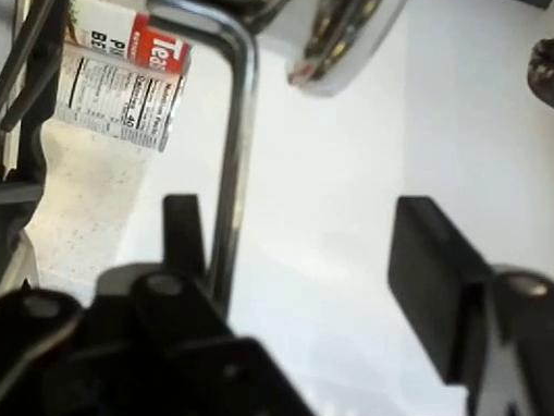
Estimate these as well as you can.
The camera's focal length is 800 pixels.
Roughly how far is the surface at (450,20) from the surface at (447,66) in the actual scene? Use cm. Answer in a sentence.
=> The distance of the surface at (450,20) from the surface at (447,66) is about 9.4 cm.
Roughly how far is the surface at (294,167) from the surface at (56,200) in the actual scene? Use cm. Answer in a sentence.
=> The distance of the surface at (294,167) from the surface at (56,200) is about 23.1 cm.
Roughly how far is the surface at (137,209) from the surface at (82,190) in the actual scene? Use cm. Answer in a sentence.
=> The distance of the surface at (137,209) from the surface at (82,190) is about 4.9 cm.
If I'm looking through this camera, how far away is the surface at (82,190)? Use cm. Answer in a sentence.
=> The surface at (82,190) is at a depth of 62.4 cm.
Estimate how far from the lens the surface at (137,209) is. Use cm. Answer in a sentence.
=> Measured from the camera, the surface at (137,209) is 64.5 cm away.
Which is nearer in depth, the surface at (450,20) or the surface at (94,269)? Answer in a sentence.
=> Measured from the camera, the closer of the surface at (450,20) and the surface at (94,269) is the surface at (94,269).
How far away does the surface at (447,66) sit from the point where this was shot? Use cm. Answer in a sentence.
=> Seen from the camera, the surface at (447,66) lies at a depth of 90.8 cm.
